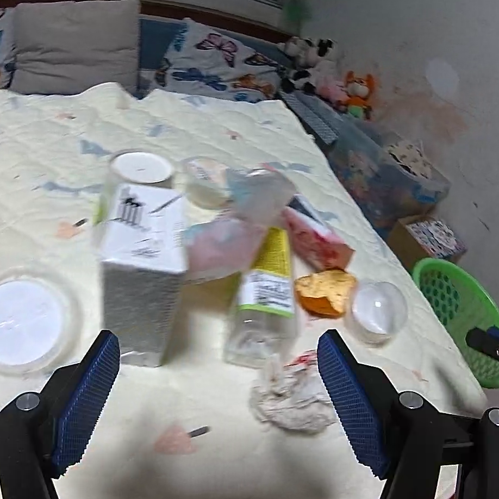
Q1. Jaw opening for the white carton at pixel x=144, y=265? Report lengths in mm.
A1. 39 mm

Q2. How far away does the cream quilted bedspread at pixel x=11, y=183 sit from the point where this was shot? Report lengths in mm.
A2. 319 mm

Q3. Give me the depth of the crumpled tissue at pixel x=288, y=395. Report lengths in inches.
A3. 7.7 in

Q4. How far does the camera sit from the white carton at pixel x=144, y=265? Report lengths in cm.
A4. 15.0 cm

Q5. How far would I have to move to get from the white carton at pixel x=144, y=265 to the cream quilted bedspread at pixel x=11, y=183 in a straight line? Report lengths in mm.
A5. 269 mm

